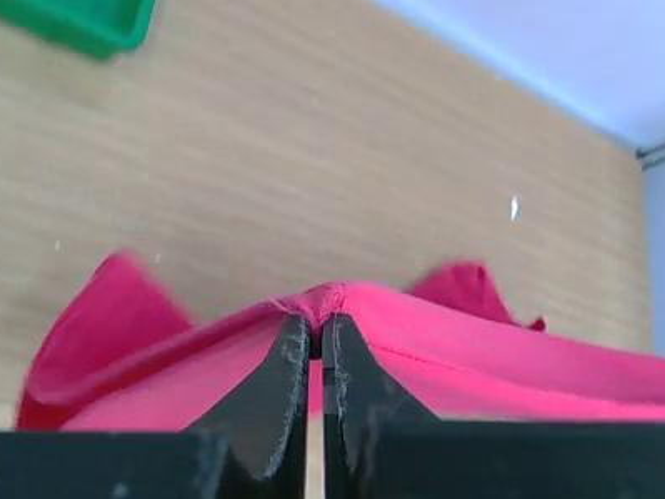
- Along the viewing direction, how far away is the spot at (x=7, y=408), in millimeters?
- 468 mm
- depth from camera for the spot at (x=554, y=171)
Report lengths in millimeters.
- 896 mm
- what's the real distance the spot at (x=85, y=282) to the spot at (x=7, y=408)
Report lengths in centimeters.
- 11 cm
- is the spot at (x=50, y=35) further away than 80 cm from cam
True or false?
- false
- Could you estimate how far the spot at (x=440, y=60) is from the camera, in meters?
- 0.82 m
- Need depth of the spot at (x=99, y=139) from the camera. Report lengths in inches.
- 22 in
